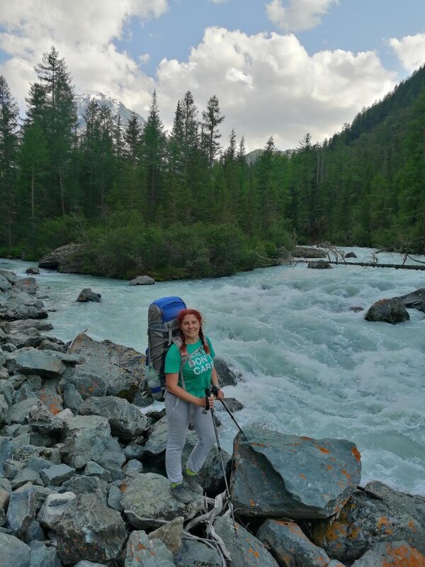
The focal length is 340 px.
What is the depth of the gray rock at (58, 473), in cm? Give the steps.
Edges: (44, 484), (74, 469)
Actual size ≈ 35.0 cm
Apparent size = √((74 - 44)² + (484 - 469)²) = 34 px
Distance from the camera = focal length · actual size / apparent size = 340 · 35.0 / 34 = 350.0 cm
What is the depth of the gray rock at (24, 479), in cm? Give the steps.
Edges: (10, 482), (40, 478)
Actual size ≈ 29.4 cm
Apparent size = √((40 - 10)² + (482 - 478)²) = 30 px
Distance from the camera = focal length · actual size / apparent size = 340 · 29.4 / 30 = 333.2 cm
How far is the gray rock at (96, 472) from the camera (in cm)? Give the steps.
Edges: (83, 470), (112, 479)
Actual size ≈ 32.8 cm
Apparent size = √((112 - 83)² + (479 - 470)²) = 30 px
Distance from the camera = focal length · actual size / apparent size = 340 · 32.8 / 30 = 371.7 cm
